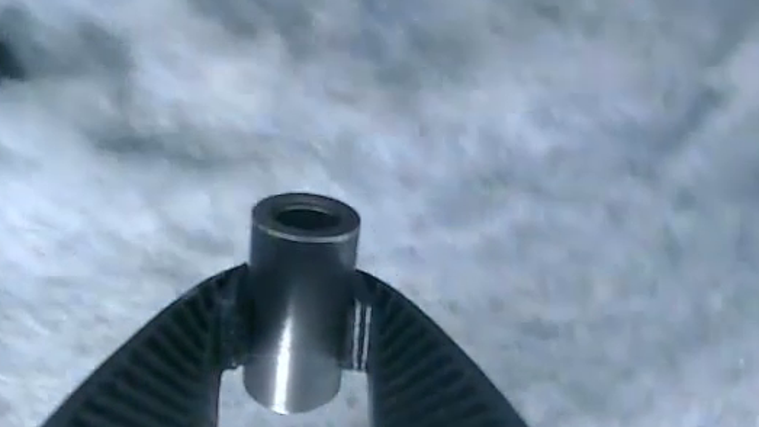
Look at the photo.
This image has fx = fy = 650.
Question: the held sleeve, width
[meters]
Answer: I'd estimate 0.021 meters.

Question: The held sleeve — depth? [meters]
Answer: I'd say 0.107 meters.

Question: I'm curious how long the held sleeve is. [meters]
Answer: 0.039 meters, roughly.

